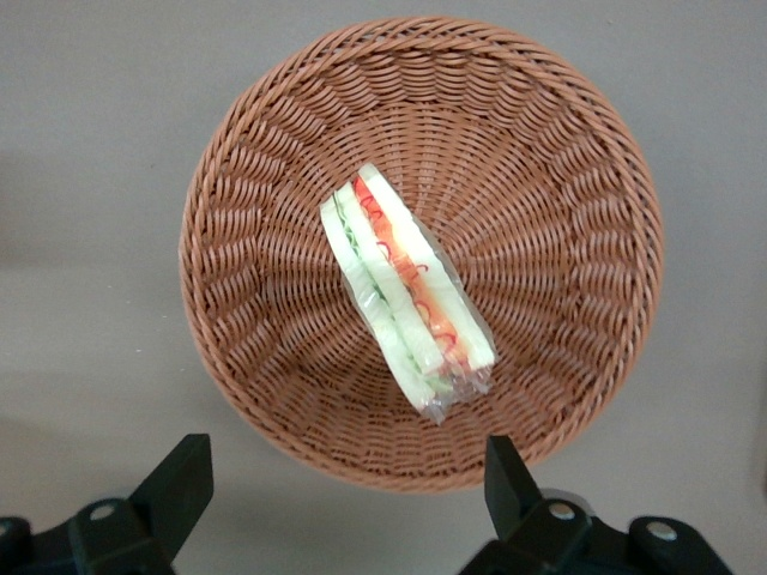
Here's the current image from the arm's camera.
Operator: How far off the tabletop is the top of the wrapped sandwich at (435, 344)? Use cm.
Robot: 13.0 cm
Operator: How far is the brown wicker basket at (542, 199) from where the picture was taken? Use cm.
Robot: 30.9 cm
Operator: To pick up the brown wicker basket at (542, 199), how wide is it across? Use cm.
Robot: 28.7 cm
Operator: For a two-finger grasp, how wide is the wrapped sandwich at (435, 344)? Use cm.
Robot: 5.3 cm
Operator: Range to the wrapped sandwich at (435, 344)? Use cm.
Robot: 22.3 cm
